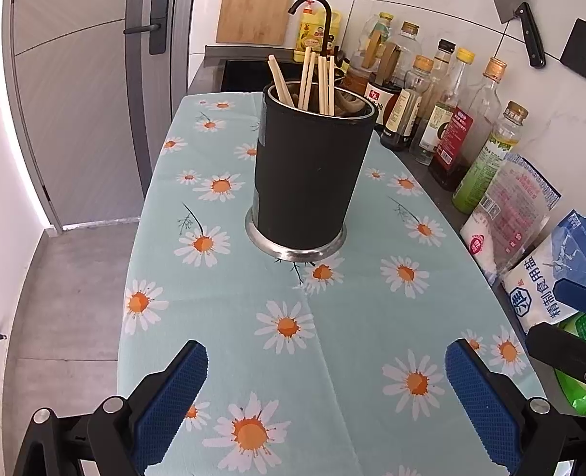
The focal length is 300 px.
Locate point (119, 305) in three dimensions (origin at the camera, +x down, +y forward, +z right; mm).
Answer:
(291, 1183, -811)

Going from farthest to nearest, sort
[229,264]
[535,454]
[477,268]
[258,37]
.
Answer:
[258,37]
[477,268]
[229,264]
[535,454]

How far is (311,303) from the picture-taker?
0.288 m

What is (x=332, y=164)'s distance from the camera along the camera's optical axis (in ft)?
0.821

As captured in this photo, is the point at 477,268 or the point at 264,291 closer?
the point at 264,291

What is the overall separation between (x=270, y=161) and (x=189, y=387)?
211 mm

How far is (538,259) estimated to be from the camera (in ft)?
0.901

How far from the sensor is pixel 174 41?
0.915 m

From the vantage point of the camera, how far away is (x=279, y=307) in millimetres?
280

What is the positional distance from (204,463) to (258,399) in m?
0.072

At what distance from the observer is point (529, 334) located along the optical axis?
0.105 m

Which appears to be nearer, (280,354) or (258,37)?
(280,354)

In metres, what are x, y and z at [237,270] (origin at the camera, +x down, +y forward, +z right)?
(0.033, 0.306, -0.058)

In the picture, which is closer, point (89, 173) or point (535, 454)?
point (535, 454)

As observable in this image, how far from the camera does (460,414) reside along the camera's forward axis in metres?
0.212

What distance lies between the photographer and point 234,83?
3.290 feet

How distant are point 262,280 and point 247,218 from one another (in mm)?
90

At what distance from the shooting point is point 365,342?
263mm

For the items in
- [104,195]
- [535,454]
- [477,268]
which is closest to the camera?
[535,454]

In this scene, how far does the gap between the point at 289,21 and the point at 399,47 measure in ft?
2.161

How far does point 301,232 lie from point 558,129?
1.315 feet

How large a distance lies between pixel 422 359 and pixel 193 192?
1.124ft

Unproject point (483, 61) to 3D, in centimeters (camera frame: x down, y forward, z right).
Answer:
(-34.0, 39.8, 33.7)
